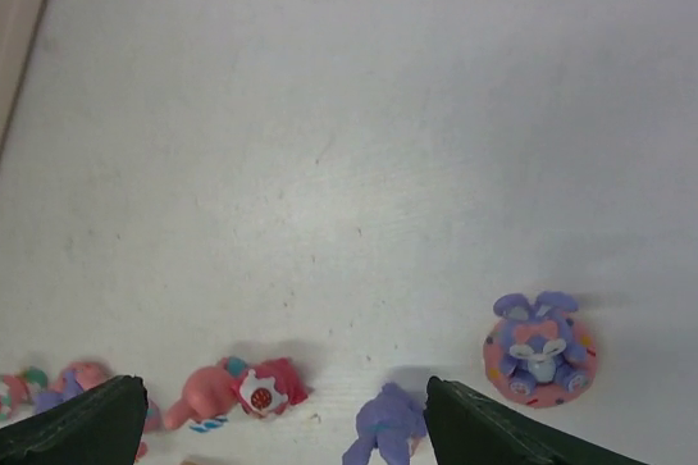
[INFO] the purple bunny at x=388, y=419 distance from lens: 11.7 in.
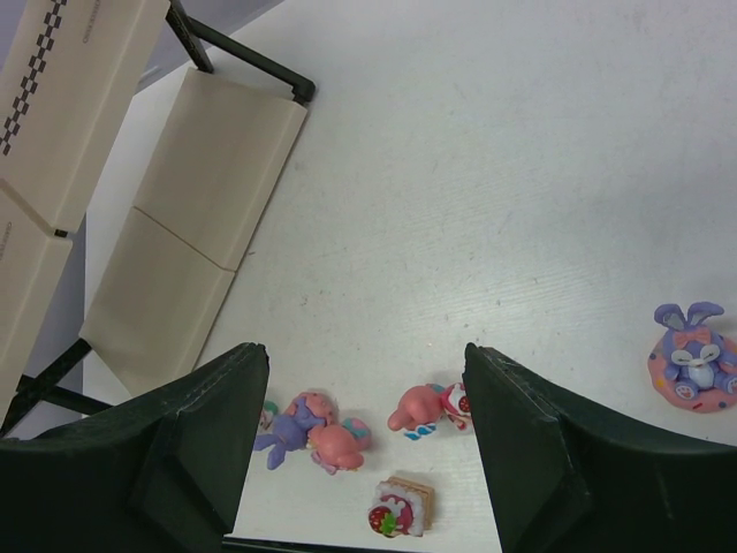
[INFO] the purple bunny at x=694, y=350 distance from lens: 12.1 in.
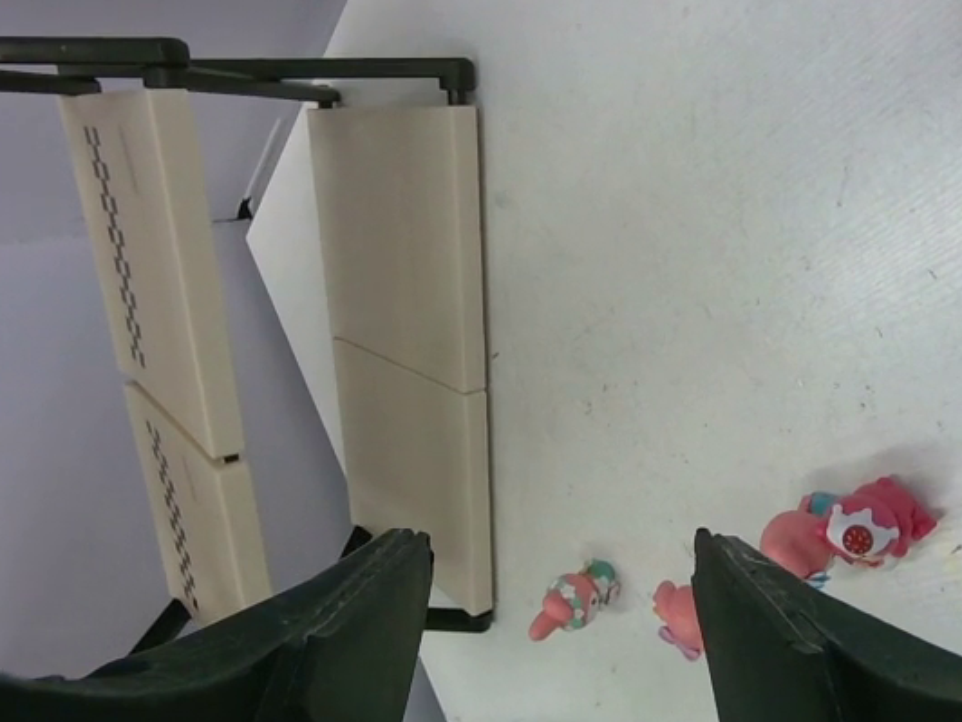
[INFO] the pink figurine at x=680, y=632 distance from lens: 17.2 in.
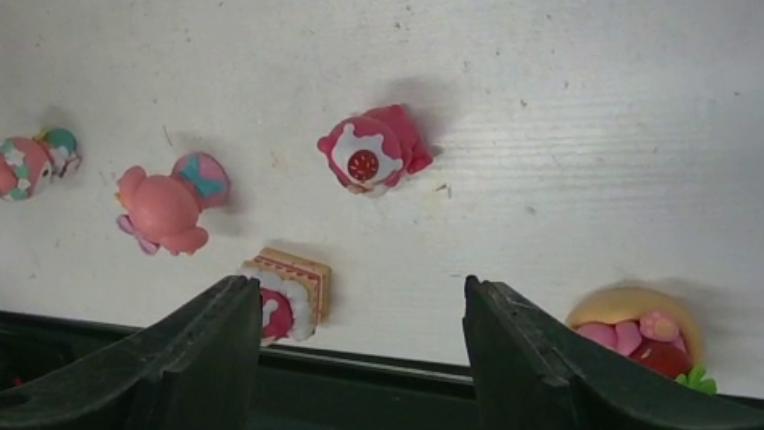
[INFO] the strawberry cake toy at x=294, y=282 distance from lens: 14.0 in.
